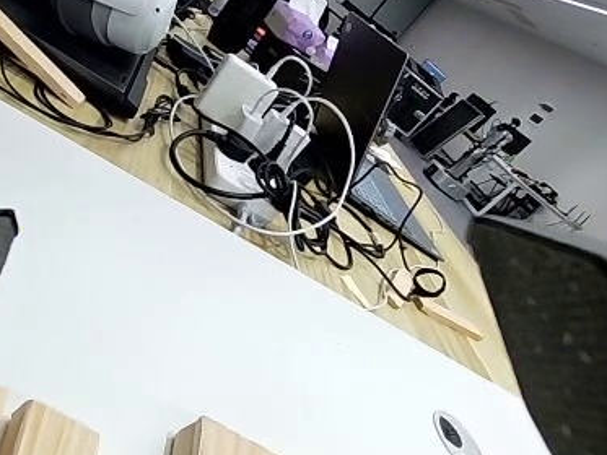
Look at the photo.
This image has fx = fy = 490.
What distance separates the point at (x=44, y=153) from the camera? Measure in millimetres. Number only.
376
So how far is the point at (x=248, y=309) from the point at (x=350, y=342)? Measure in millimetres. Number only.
129
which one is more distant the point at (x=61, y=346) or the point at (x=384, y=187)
point at (x=384, y=187)
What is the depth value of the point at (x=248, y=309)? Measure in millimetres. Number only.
415
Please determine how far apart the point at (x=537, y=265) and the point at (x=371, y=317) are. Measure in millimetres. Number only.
504
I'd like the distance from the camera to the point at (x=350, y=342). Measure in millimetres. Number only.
495
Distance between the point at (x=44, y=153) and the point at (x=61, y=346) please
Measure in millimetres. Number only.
186
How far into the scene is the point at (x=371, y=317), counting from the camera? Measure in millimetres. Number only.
570
